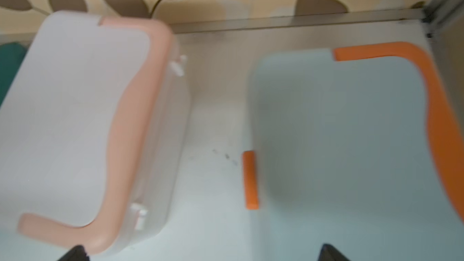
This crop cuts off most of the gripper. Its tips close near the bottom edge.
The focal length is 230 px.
<question>State the lateral offset of the blue box at (344, 157) with respect to the gripper tips. Roughly is fine.</question>
<answer>4 inches to the right</answer>
<question>Give the along-axis distance from the fingertip plane to the blue box at (344, 157). Roughly is fine.</question>
<answer>Approx. 3 inches</answer>
